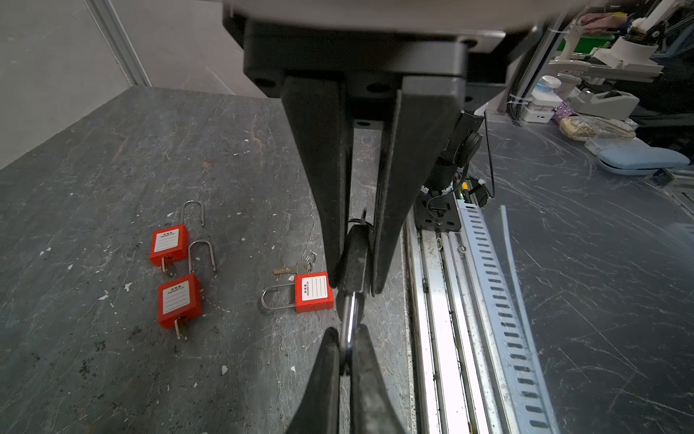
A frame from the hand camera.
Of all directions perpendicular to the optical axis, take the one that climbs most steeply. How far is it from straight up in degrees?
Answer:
50°
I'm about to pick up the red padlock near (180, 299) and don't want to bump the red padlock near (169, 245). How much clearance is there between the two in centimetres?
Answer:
2 centimeters
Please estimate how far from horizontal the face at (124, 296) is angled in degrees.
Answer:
0°
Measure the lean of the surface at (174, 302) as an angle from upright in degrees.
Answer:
89°
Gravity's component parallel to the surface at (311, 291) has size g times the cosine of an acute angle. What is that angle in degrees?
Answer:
88°
